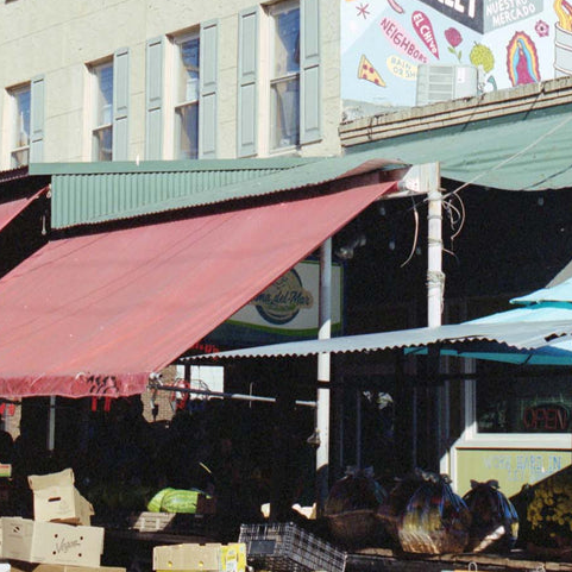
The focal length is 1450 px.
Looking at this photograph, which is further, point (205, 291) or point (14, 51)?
point (14, 51)

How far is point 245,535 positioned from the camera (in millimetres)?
11190

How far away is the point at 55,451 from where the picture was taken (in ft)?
56.9

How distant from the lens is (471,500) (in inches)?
411

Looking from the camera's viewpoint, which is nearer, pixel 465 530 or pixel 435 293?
pixel 465 530

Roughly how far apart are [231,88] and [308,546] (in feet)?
35.1

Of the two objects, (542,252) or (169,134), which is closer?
(542,252)

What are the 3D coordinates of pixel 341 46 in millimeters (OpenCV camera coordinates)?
(721, -3068, 18660)

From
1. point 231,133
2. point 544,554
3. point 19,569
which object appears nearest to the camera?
point 544,554

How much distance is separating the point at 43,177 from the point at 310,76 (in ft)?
13.2

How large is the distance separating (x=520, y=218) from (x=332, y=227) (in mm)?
4206

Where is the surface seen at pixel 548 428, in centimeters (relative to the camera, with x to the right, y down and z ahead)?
(293, 159, 1597)

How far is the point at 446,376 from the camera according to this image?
1046 cm

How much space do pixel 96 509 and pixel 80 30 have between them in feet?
36.0

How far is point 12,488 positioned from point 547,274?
599 cm

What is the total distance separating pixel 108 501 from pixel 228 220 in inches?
118

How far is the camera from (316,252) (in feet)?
51.6

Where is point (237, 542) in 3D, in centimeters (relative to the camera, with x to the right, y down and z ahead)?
(-39, 208, 1169)

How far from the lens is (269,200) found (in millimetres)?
14236

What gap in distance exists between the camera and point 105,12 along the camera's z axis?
22.8m

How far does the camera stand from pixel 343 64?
732 inches

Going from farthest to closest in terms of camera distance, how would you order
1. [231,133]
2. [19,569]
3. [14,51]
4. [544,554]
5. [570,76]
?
[14,51]
[231,133]
[570,76]
[19,569]
[544,554]

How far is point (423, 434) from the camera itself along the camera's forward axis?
57.2 ft
